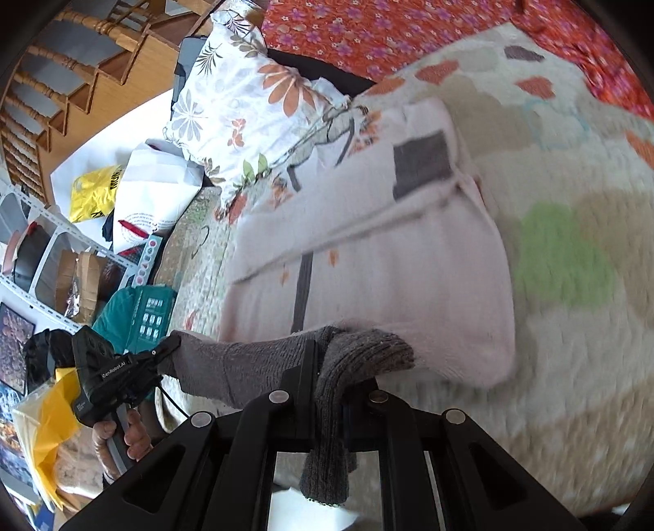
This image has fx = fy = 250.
How far does the camera sit from pixel 390,388, in m? Tell me briefly.
Answer: Pixel 390,388 sits about 0.176m away.
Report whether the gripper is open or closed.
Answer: The gripper is closed on the dark grey knitted fabric.
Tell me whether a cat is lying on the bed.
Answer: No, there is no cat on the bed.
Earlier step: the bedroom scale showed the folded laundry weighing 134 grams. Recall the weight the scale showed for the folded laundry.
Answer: 134 grams
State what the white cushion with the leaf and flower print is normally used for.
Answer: resting the head on
